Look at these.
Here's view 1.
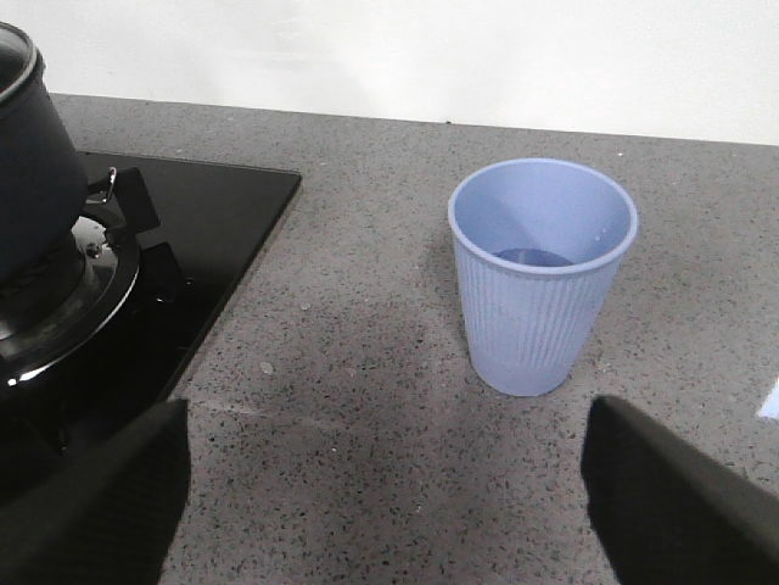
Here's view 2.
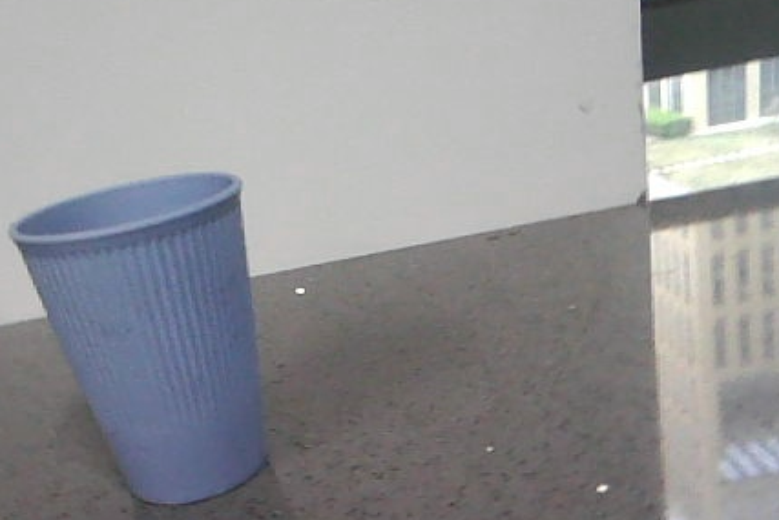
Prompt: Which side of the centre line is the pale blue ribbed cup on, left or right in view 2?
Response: left

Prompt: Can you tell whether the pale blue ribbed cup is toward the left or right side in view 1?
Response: right

